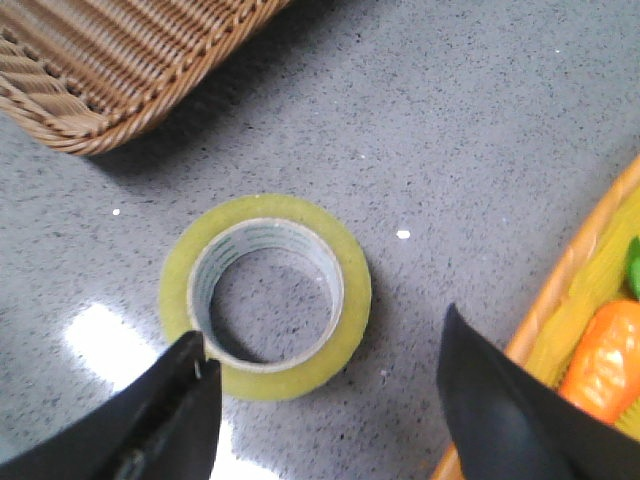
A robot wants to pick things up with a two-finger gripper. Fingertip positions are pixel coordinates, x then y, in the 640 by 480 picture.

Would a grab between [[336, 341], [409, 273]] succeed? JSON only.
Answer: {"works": false, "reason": "finger_hits_object"}

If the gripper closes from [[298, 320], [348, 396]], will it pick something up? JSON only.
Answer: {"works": true}

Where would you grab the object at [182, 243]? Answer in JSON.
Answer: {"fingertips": [[308, 286], [376, 267]]}

